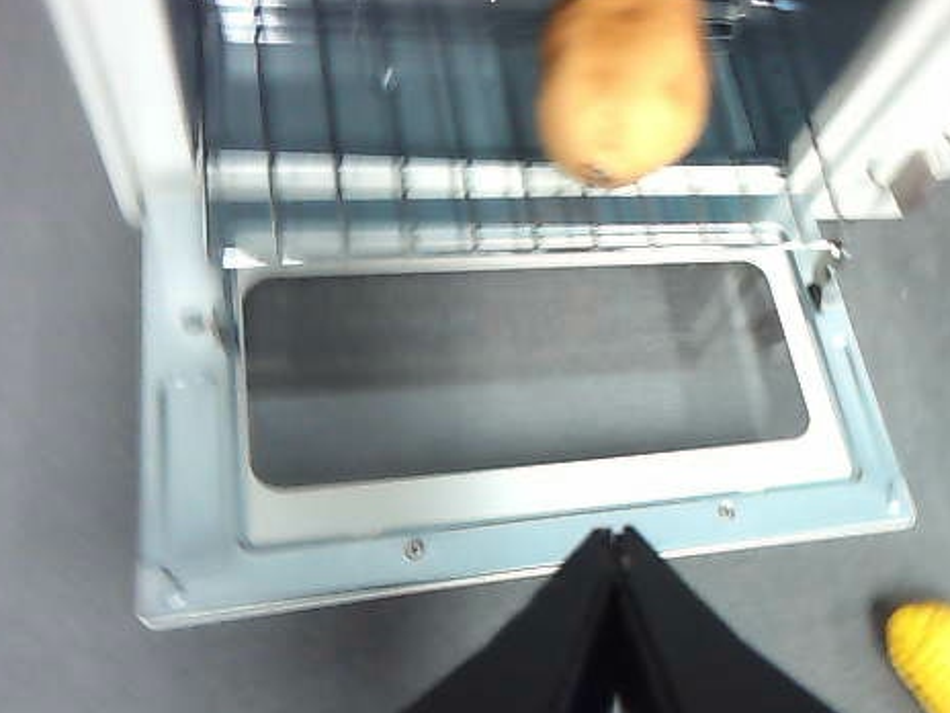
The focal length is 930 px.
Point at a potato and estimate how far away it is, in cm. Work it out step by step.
Location: (627, 68)
Edge pixels: (541, 68), (710, 87)
Apparent span = sqrt((710 - 541)**2 + (87 - 68)**2) = 170 px
Real span ~ 6.3 cm
Distance = focal length * real span / apparent span = 930 * 6.3 / 170 = 34.5 cm
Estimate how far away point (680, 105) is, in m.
0.332
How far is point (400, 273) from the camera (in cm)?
42.3
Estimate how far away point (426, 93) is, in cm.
40.2
